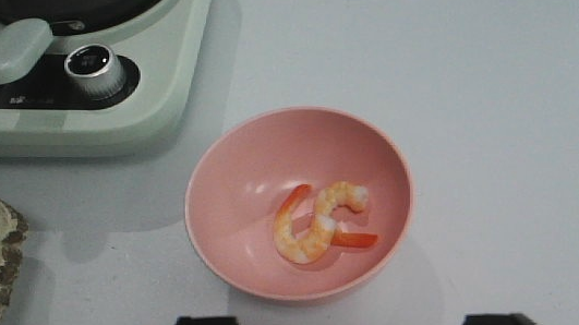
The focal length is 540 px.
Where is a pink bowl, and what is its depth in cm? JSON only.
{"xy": [282, 149], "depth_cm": 36.1}
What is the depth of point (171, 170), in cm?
40.2
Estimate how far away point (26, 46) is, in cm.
32.7
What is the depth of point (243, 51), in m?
0.465
